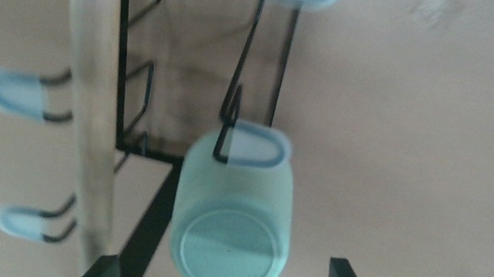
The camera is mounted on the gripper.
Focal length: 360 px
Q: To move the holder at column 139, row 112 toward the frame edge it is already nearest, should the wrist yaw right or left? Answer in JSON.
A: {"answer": "right"}
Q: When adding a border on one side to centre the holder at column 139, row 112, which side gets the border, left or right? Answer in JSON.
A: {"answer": "left"}
